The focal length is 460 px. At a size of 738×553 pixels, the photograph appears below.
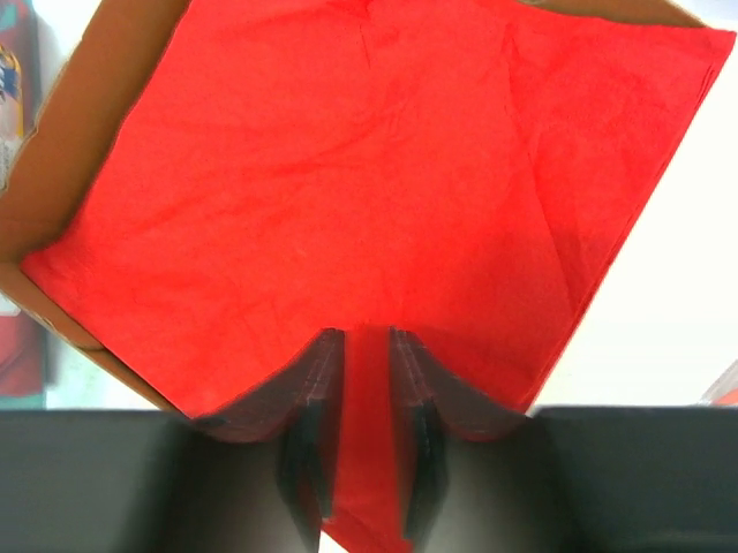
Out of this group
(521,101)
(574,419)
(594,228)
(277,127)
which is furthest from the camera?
(277,127)

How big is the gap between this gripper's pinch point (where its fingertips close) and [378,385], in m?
0.027

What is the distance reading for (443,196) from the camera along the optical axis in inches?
6.74

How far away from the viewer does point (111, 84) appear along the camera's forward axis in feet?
0.633

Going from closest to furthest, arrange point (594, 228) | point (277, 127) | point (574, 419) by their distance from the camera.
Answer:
point (574, 419)
point (594, 228)
point (277, 127)

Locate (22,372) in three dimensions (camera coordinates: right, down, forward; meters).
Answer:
(-0.166, 0.047, 0.216)

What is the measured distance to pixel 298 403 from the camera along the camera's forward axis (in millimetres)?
83

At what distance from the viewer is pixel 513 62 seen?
179mm

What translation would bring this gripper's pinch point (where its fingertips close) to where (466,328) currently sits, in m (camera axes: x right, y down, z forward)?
(0.038, 0.000, 0.011)

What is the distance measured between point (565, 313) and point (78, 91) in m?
0.205

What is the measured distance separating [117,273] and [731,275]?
273 mm

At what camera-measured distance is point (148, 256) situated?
0.195 m

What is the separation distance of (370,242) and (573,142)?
3.19 inches

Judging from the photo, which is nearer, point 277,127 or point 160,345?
point 160,345

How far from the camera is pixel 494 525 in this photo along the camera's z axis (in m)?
0.055

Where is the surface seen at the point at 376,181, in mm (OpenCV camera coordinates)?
(4, -37, 181)

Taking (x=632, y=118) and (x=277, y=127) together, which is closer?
(x=632, y=118)

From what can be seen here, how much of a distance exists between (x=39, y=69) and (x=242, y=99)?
0.407ft

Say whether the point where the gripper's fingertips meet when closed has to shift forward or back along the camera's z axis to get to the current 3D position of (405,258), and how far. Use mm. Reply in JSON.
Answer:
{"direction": "forward", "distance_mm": 24}

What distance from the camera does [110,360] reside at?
0.174m

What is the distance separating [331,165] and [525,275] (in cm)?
9.0

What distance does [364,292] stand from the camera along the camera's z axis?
0.174 metres

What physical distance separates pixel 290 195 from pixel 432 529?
0.466 ft

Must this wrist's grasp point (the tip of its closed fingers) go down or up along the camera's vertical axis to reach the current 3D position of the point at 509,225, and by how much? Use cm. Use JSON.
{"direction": "up", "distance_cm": 3.6}

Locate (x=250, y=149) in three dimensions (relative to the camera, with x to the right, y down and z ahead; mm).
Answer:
(-51, -55, 198)

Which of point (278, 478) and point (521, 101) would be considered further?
point (521, 101)

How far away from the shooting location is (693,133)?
0.686 ft
